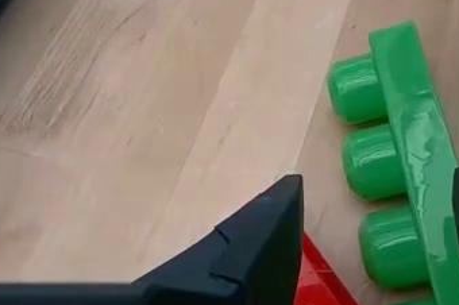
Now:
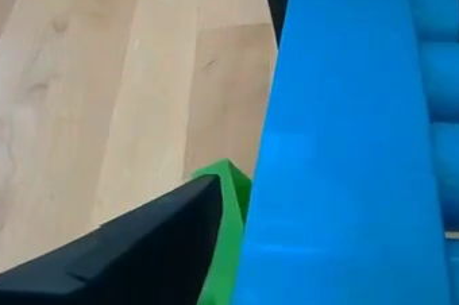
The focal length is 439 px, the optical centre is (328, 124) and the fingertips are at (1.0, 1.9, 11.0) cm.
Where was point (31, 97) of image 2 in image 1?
out of view
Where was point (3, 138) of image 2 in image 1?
out of view
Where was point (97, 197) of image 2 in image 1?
[243, 34]
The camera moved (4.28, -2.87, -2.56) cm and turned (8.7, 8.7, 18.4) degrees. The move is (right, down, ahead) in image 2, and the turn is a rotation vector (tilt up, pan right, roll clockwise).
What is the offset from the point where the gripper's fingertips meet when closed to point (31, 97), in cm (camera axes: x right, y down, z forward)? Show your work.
Same point in image 1: out of view, so can't triangulate
Depth ≈ 26.5 cm
Right of the camera ≈ -18.2 cm
Down from the camera ≈ -1.7 cm
Offset = (right, down, depth) - fingertips = (-18.2, -1.7, 26.5) - (1.0, 1.9, 11.0) = (-19.2, -3.6, 15.5) cm
Would the fingertips close on that exact spot? no
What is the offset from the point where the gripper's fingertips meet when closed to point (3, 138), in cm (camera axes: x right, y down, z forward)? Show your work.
Same point in image 1: out of view, so can't triangulate
Depth ≈ 25.2 cm
Right of the camera ≈ -18.9 cm
Down from the camera ≈ 0.8 cm
Offset = (right, down, depth) - fingertips = (-18.9, 0.8, 25.2) - (1.0, 1.9, 11.0) = (-19.9, -1.1, 14.2) cm
Would the fingertips close on that exact spot? no
